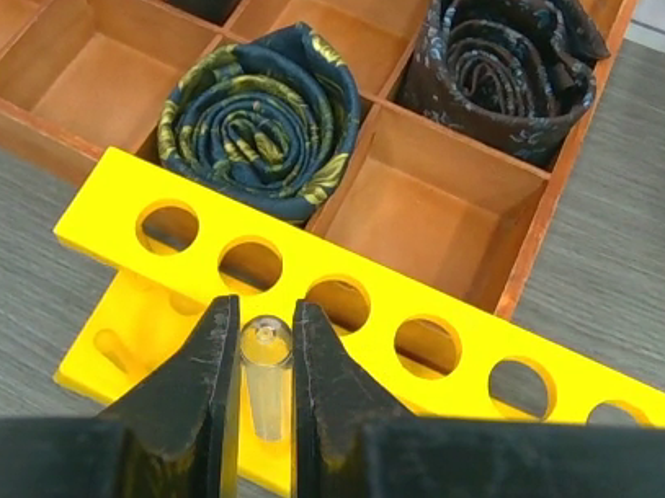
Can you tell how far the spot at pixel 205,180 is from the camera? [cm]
26.2 cm.
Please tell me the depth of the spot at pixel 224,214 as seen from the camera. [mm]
218 mm.
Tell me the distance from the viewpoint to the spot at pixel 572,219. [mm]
338 mm.
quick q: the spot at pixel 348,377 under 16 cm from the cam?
Yep.
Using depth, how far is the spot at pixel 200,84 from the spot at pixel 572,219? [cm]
19.8 cm.
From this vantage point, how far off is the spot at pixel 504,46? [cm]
32.6 cm.
